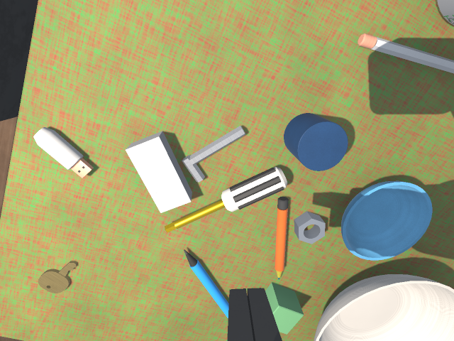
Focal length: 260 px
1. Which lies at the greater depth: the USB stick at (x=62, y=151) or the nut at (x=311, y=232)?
The nut
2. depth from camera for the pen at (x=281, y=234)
251 millimeters
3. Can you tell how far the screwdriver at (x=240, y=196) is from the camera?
218 millimeters
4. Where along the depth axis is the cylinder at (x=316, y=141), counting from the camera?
188 millimeters
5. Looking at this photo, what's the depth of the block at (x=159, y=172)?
207 millimeters
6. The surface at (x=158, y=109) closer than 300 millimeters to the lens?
Yes
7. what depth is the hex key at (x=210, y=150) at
215 millimeters
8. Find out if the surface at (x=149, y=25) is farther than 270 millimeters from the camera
No
